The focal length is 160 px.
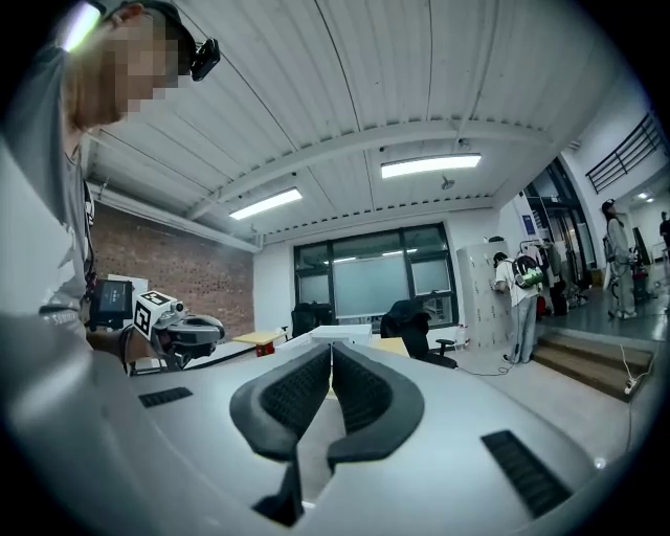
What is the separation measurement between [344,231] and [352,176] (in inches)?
59.09

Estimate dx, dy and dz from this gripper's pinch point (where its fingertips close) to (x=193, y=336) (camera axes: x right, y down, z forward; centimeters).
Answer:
(-23.9, 7.5, 10.8)

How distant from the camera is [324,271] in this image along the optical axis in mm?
3846

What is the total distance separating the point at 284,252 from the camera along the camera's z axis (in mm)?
3927

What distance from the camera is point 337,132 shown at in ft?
4.663

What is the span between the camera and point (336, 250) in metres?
3.889

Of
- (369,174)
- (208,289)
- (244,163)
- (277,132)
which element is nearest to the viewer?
(277,132)

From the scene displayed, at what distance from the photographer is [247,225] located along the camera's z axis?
3368 mm

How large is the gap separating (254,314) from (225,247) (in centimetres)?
187.8

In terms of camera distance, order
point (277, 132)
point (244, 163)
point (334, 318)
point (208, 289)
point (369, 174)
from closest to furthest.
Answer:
point (277, 132)
point (244, 163)
point (369, 174)
point (208, 289)
point (334, 318)

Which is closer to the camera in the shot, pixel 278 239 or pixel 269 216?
pixel 269 216

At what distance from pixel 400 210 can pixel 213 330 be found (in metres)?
3.545

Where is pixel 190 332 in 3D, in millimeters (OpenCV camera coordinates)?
(-250, 119, 212)

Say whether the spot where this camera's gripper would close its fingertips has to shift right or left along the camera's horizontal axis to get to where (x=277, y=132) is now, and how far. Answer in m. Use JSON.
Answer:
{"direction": "left", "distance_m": 0.554}

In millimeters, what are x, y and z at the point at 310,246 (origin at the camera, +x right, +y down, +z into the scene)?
(-545, -493, 4136)

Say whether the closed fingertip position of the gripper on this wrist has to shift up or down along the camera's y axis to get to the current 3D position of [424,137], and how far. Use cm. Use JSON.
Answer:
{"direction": "up", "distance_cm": 137.9}

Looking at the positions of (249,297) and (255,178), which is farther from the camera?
(249,297)

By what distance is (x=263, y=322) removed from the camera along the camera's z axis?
3764 mm

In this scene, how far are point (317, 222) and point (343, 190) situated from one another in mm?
1288

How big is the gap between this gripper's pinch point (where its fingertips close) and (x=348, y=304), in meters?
3.591

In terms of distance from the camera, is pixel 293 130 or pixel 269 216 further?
pixel 269 216

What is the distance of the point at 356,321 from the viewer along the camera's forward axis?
348.0 centimetres

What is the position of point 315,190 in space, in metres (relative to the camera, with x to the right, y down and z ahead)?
(-0.252, -1.234, 2.444)

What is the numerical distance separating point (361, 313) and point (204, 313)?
332.4 centimetres

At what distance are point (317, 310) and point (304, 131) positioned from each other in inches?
136.26

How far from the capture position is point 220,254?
3152 millimetres

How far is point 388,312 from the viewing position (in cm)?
178.8
